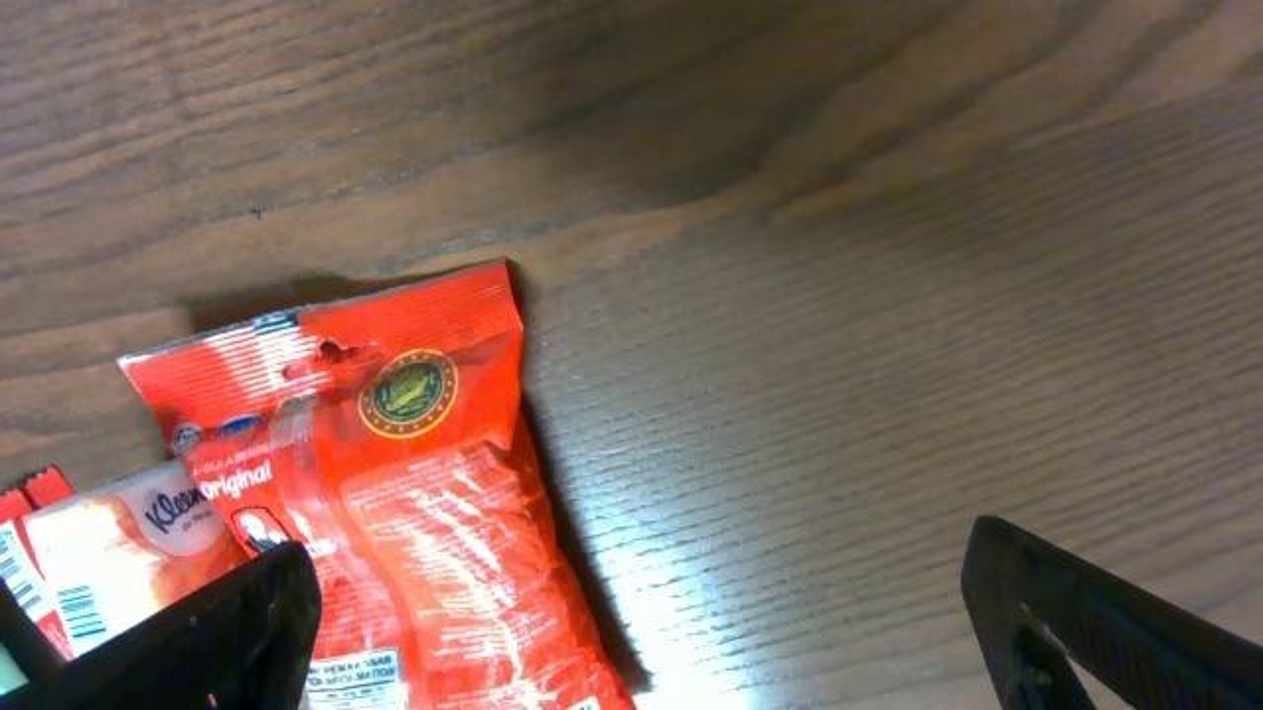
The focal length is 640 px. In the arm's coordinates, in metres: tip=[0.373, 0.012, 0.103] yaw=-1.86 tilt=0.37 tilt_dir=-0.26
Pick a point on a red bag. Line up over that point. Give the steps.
Red bag: at (336, 407)
Spot straight below the gripper: (631, 440)
Gap right in the image ≈ -0.084 m
Gap up in the image ≈ 0.015 m
Image right, in the arm's axes = (cos(yaw), sin(yaw)) = (cos(-1.86), sin(-1.86)) = (-0.285, -0.958)
Image up, in the arm's axes = (-sin(yaw), cos(yaw)) = (0.958, -0.285)
Move = gap right × image right + gap up × image up = -0.084 × (-0.285, -0.958) + 0.015 × (0.958, -0.285) = (0.038, 0.076) m
Goal = tip + move = (0.373, 0.012) + (0.038, 0.076) = (0.411, 0.088) m
Length of the move = √(0.038² + 0.076²) = 0.085 m
Already lined up (within 0.02 m)? 0.085 ≥ 0.02, so no
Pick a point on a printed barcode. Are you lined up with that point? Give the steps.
Printed barcode: at (85, 622)
Spot straight below the gripper: (631, 440)
Gap right in the image ≈ -0.138 m
Gap up in the image ≈ -0.038 m
Image right, in the arm's axes = (cos(yaw), sin(yaw)) = (cos(-1.86), sin(-1.86)) = (-0.285, -0.958)
Image up, in the arm's axes = (-sin(yaw), cos(yaw)) = (0.958, -0.285)
Move = gap right × image right + gap up × image up = -0.138 × (-0.285, -0.958) + (-0.038) × (0.958, -0.285) = (0.003, 0.143) m
Goal = tip + move = (0.373, 0.012) + (0.003, 0.143) = (0.376, 0.155) m
Length of the move = √(0.003² + 0.143²) = 0.143 m
Lined up (within 0.02 m)? 0.143 ≥ 0.02, so no
